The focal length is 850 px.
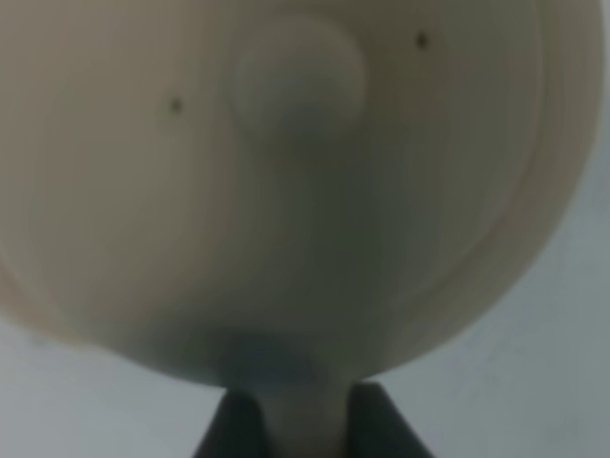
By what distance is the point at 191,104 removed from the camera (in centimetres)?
15.5

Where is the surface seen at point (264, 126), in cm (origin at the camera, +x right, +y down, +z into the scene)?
(-0.8, -1.9, 15.9)

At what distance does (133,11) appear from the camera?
149mm

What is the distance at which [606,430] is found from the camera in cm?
28.7

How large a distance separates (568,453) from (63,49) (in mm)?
211

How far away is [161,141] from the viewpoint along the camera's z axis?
153 millimetres

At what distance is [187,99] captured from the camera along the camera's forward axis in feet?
0.506

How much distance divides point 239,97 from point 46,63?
0.115 ft

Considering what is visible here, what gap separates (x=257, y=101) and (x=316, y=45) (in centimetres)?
1.5

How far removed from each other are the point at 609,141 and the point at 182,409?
166 millimetres

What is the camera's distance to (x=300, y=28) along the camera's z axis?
15.8 centimetres

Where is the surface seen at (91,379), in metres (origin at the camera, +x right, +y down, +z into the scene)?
(-0.058, 0.041, 0.231)

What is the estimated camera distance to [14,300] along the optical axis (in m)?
0.222

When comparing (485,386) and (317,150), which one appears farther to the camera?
(485,386)

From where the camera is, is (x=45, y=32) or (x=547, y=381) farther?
(x=547, y=381)

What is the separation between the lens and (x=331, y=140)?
162mm

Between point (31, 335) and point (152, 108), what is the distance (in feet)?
0.327

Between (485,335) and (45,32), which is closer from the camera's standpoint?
(45,32)

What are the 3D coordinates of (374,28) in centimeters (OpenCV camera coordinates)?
(1.3, -3.8, 16.0)

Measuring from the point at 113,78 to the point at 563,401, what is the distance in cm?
19.5

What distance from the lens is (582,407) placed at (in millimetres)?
284
